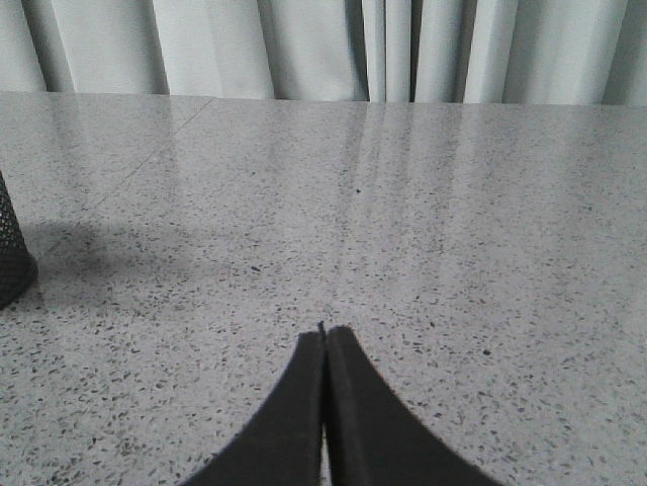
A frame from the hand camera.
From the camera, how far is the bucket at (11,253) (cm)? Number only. 25
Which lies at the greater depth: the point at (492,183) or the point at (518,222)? point at (492,183)
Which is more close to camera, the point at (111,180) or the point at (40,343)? point at (40,343)
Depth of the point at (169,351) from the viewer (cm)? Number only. 22
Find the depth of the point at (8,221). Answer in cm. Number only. 25
